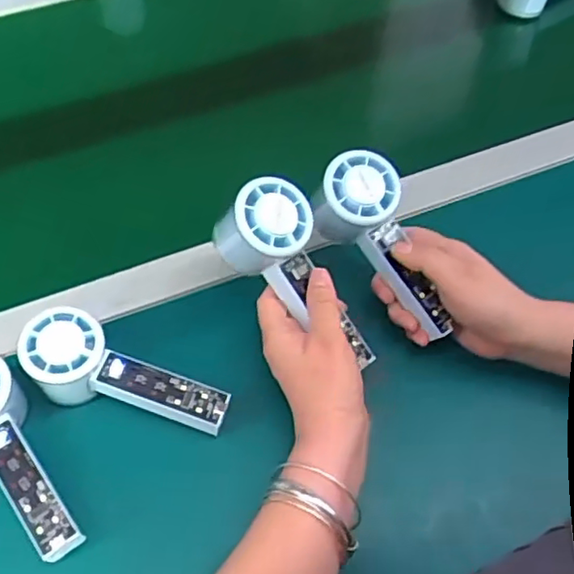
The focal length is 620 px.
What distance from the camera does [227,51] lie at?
3.225 ft

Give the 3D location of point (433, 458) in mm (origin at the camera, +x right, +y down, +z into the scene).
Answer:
(115, 136, 492)

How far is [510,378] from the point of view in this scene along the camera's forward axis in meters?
0.505

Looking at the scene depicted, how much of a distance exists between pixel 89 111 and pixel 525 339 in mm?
488

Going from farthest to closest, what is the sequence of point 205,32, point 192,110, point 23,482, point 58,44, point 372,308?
1. point 205,32
2. point 58,44
3. point 192,110
4. point 372,308
5. point 23,482

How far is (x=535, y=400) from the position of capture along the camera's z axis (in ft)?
1.642

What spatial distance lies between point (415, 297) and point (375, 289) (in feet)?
0.137

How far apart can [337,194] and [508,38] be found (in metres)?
0.464

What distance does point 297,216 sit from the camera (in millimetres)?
444

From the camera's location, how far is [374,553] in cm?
45.4

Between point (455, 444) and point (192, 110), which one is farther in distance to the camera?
point (192, 110)

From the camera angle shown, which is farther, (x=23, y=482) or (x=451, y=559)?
(x=451, y=559)

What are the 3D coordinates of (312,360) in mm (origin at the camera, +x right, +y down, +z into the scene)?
(17, 49, 413)

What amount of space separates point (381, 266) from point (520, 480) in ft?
0.638

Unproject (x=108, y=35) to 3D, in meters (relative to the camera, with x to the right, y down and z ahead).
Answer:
(-0.240, -0.337, 0.828)

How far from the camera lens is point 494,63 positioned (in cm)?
80.8

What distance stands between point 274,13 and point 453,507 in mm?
776

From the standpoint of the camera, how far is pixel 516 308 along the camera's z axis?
0.461 m

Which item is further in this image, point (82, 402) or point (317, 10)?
point (317, 10)

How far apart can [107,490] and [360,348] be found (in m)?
0.208

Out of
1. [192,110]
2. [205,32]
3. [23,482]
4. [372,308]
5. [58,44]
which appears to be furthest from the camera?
[205,32]

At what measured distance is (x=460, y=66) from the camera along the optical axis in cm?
78.5

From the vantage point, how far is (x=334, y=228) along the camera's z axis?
51.1cm
